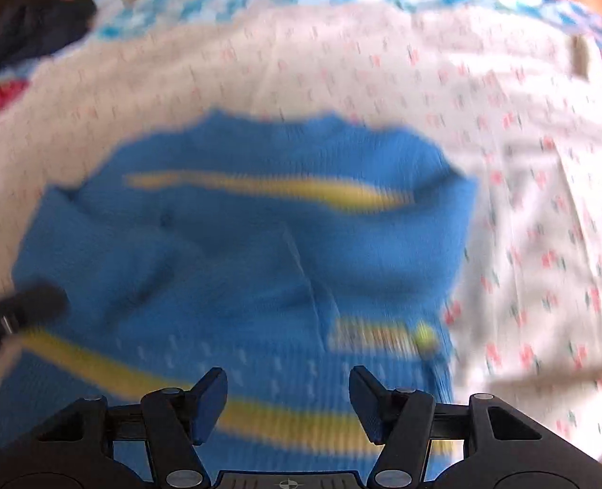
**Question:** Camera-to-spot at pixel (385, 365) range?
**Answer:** 19.3 cm.

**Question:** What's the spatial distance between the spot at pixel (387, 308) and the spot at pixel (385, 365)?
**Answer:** 3.5 cm.

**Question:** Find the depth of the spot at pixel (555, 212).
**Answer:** 23.2 cm.

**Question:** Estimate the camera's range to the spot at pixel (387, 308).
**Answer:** 21.1 cm.

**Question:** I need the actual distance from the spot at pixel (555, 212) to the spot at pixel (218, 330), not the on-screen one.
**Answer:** 27.0 cm.

